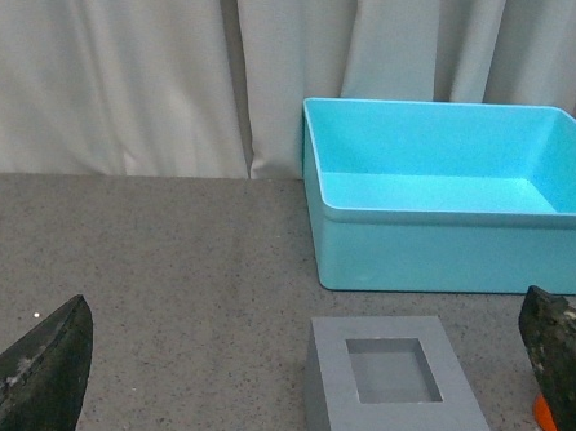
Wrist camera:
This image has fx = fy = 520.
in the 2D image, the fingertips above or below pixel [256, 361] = Above
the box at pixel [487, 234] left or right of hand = Right
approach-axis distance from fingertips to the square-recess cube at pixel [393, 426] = 107 millimetres
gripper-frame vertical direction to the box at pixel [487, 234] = Down
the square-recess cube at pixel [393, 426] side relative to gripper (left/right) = Right
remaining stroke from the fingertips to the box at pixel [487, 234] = 291 millimetres
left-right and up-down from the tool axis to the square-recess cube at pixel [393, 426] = 68 millimetres to the right, then 176 millimetres down
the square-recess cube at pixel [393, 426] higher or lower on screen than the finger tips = Lower
